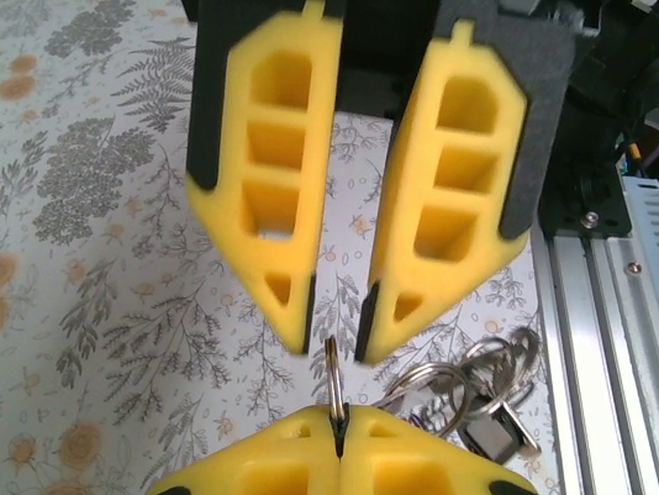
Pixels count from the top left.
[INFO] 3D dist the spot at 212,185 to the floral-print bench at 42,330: 34.8 centimetres
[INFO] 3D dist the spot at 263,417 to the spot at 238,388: 2.8 centimetres
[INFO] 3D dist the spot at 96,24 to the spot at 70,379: 45.2 centimetres
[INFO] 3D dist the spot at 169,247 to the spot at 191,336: 8.6 centimetres
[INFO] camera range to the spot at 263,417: 32.5 centimetres
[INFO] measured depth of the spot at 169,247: 40.3 centimetres
